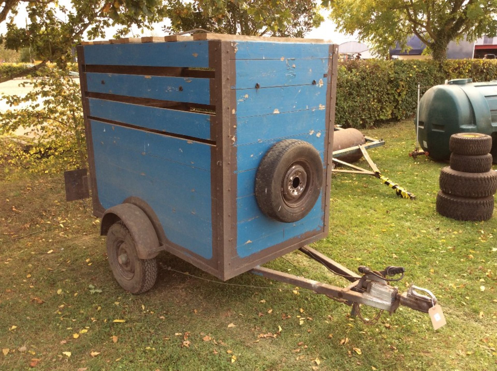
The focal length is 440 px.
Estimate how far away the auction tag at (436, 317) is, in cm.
308.2
